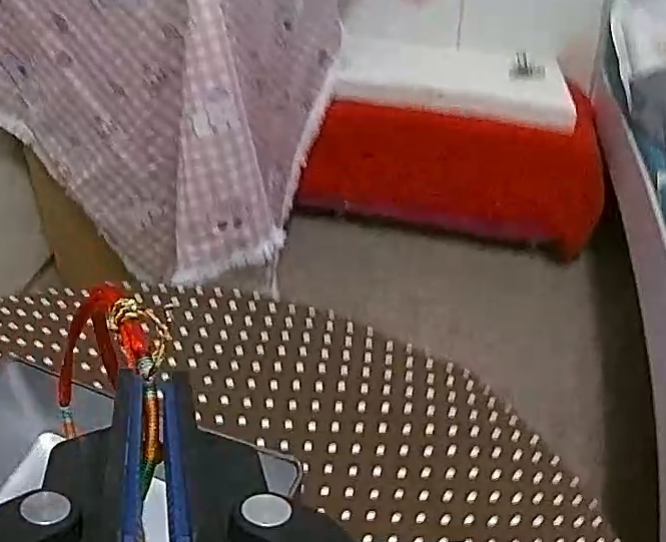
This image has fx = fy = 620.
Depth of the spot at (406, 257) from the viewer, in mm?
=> Approximately 1477 mm
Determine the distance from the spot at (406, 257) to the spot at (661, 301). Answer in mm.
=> Approximately 672 mm
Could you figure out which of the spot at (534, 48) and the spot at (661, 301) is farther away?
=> The spot at (534, 48)
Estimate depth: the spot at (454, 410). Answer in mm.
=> Approximately 320 mm
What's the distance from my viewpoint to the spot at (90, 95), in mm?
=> Approximately 943 mm
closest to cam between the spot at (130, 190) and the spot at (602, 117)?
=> The spot at (130, 190)
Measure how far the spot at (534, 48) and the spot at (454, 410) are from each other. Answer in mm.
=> Approximately 1406 mm
